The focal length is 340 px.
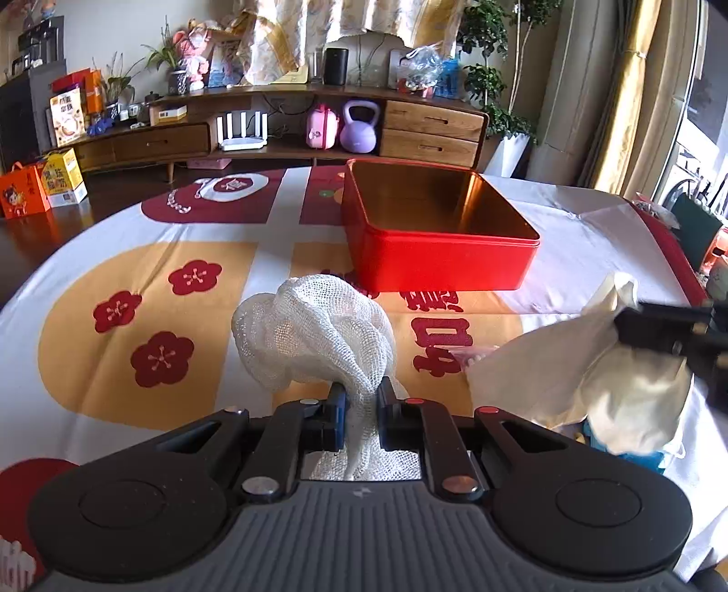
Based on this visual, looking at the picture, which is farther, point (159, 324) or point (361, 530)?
point (159, 324)

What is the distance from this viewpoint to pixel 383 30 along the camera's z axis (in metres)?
1.260

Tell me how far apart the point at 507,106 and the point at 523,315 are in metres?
1.718

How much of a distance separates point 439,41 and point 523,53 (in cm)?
47.2

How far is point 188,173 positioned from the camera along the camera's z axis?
62.73 inches

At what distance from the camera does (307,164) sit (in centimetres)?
170.7

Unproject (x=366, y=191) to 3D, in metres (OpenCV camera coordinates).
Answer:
(0.008, -0.144, 0.425)

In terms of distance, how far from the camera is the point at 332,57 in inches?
55.04

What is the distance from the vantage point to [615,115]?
1.109 metres

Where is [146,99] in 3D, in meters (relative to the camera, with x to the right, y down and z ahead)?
(-1.158, -1.108, 1.329)

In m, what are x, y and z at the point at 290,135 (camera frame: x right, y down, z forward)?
(-0.380, -0.909, 1.665)

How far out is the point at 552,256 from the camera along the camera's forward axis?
0.399 meters

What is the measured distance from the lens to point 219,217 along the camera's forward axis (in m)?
0.383

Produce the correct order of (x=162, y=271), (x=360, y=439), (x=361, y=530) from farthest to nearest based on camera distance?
(x=162, y=271) → (x=360, y=439) → (x=361, y=530)

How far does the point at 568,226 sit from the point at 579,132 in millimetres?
1410

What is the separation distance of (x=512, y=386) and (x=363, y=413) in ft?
0.365

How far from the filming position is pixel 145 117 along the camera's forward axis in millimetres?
1297

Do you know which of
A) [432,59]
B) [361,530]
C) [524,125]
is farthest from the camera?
[524,125]

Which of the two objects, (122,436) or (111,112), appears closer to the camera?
(122,436)

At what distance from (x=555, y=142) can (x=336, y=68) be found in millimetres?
1218

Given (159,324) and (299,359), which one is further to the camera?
(159,324)

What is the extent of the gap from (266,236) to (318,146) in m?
1.349

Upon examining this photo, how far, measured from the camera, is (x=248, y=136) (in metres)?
1.568
